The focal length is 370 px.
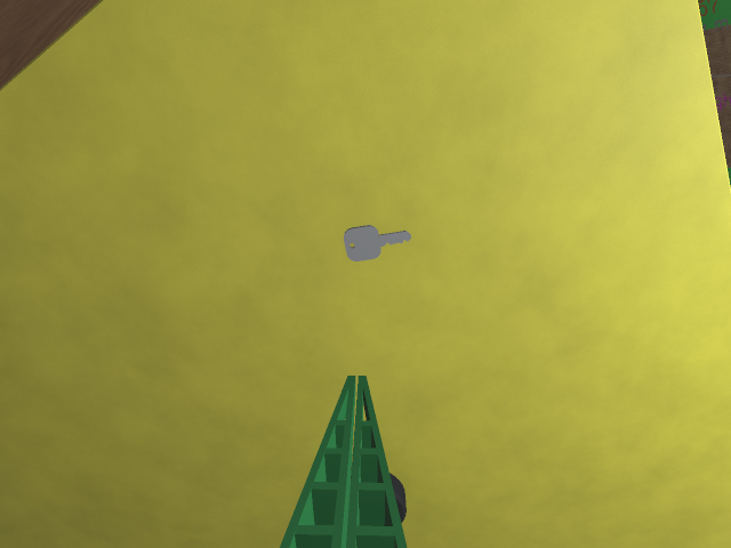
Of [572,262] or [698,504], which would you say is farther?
[698,504]

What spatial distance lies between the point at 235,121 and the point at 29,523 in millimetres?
528

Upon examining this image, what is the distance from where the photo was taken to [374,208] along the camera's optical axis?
0.859ft

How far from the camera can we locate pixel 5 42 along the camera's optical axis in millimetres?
811

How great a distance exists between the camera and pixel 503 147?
9.55 inches

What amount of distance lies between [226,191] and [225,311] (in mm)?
99

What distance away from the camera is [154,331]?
0.312 meters

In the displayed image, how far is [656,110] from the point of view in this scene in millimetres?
231

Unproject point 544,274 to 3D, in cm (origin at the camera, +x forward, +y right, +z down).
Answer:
(28.0, 13.5, 0.0)

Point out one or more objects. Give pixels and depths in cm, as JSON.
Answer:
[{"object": "key", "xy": [369, 241], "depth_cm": 26.9}]

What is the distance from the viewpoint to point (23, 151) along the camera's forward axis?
25.2cm

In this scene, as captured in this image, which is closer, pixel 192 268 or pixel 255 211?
pixel 255 211

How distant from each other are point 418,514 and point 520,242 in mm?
319

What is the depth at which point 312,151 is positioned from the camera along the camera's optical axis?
0.809 ft

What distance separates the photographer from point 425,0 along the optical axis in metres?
0.210

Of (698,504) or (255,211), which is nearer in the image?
(255,211)

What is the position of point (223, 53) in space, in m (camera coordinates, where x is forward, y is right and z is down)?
(0.224, -0.086, -0.133)

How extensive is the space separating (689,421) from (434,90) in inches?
14.54
